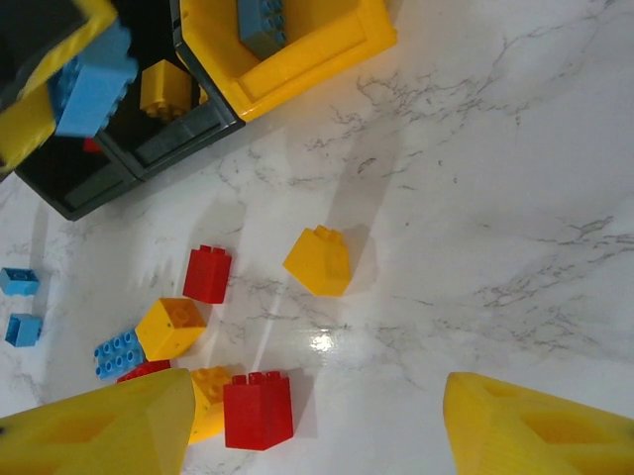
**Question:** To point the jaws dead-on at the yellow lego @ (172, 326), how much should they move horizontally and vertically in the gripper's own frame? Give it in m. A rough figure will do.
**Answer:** Left 0.11 metres and down 0.11 metres

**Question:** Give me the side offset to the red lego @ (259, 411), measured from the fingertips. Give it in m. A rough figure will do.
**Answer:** Left 0.04 metres

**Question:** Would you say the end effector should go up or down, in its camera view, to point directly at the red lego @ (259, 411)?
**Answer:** Down

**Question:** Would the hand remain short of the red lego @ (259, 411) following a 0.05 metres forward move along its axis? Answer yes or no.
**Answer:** Yes

